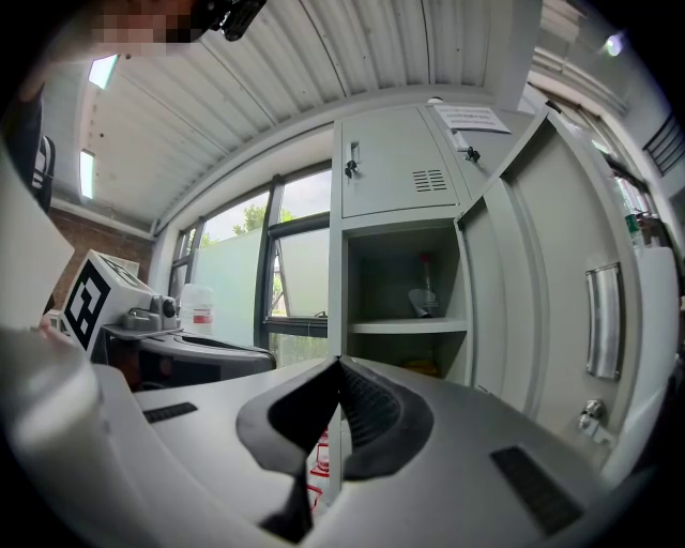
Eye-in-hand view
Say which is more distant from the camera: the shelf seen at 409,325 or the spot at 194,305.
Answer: The spot at 194,305
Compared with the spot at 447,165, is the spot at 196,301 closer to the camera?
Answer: Nope
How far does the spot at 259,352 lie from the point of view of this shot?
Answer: 4.6 in
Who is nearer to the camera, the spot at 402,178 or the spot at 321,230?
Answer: The spot at 402,178
